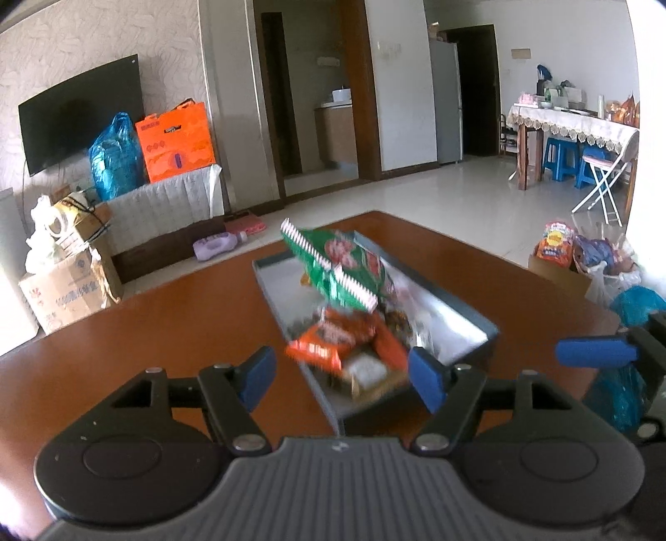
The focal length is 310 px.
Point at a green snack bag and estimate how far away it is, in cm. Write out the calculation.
Pixel: (348, 273)
Endpoints: (300, 229), (378, 301)
Size in pixels = sqrt((378 - 300)^2 + (301 - 229)^2) = 106 px
Actual size ≈ 10.1 cm
Distance from the camera = focal length * actual size / size in pixels = 310 * 10.1 / 106 = 29.5 cm
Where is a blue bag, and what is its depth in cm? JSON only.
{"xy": [116, 156], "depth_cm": 128.2}
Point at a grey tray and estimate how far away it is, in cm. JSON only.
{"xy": [463, 337], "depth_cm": 30.5}
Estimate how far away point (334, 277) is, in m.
0.284
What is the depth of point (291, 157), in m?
3.509
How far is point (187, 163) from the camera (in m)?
1.501
